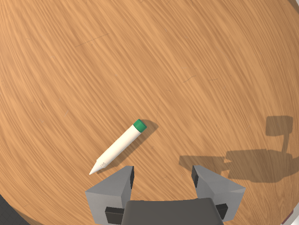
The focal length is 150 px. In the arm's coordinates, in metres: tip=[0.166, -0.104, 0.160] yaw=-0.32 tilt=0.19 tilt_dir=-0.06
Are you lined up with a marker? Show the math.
Marker: at (119, 145)
Where the gripper would land: (152, 149)
Offset right in the image ≈ -0.046 m
Offset up in the image ≈ 0.013 m
Image right, in the arm's axes = (cos(yaw), sin(yaw)) = (cos(-0.32), sin(-0.32)) = (0.949, -0.315)
Image up, in the arm's axes = (-sin(yaw), cos(yaw)) = (0.315, 0.949)
Move = offset right × image right + offset up × image up = -0.046 × (0.949, -0.315) + 0.013 × (0.315, 0.949) = (-0.040, 0.027) m
Target = tip + move = (0.166, -0.104) + (-0.040, 0.027) = (0.126, -0.077) m
Length of the move = √((-0.040)² + 0.027²) = 0.048 m
Lined up (within 0.02 m)? 0.048 ≥ 0.02, so no
